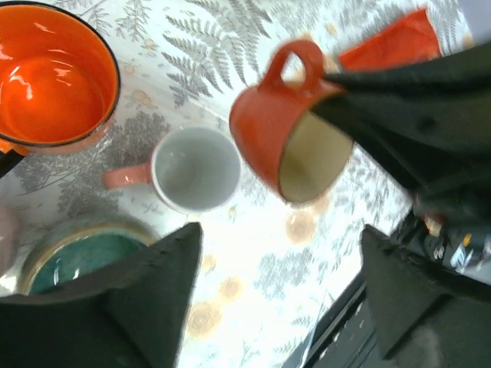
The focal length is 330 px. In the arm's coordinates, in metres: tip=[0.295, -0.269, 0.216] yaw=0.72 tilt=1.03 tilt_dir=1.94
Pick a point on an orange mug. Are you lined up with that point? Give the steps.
Orange mug: at (296, 149)
Where the gripper would land if lowered straight down: (178, 218)
Offset right in the image ≈ 0.026 m
Offset up in the image ≈ 0.043 m
Image right, in the arm's axes = (cos(yaw), sin(yaw)) = (cos(0.72), sin(0.72)) = (0.752, 0.659)
Image up, in the arm's axes = (-sin(yaw), cos(yaw)) = (-0.659, 0.752)
Move = offset right × image right + offset up × image up = 0.026 × (0.752, 0.659) + 0.043 × (-0.659, 0.752) = (-0.009, 0.049) m
New position = tip + move = (0.295, -0.269) + (-0.009, 0.049) = (0.286, -0.220) m
Distance to move = √((-0.009)² + 0.049²) = 0.050 m
Lined up (within 0.02 m)? 0.050 ≥ 0.02, so no
